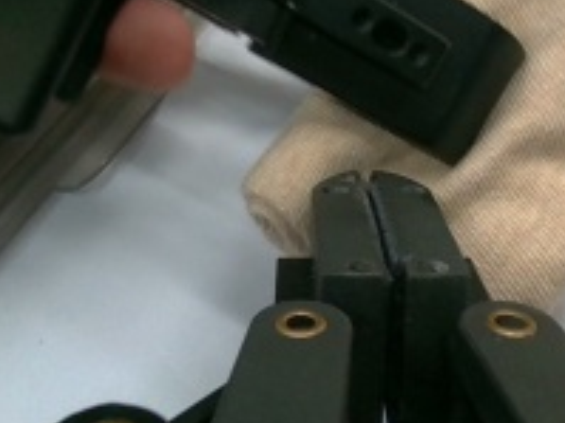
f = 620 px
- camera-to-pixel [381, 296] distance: 7.2 centimetres
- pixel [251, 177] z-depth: 10.1 centimetres
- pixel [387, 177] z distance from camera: 9.3 centimetres
